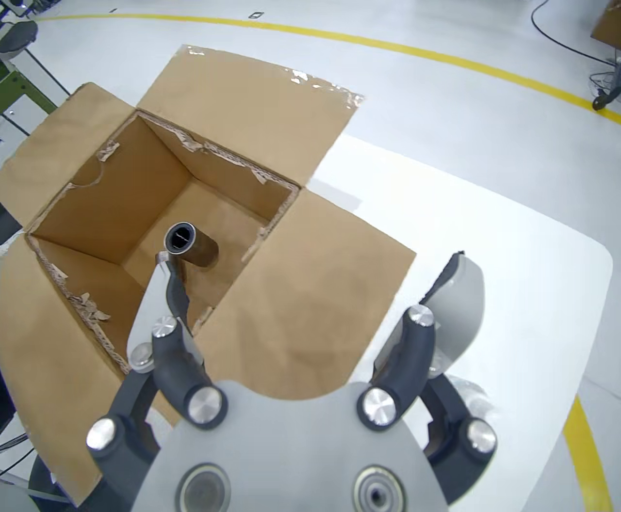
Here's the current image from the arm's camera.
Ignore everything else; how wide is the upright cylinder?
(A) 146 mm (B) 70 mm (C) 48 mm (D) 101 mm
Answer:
C
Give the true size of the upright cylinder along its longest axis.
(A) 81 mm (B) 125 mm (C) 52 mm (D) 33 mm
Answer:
A
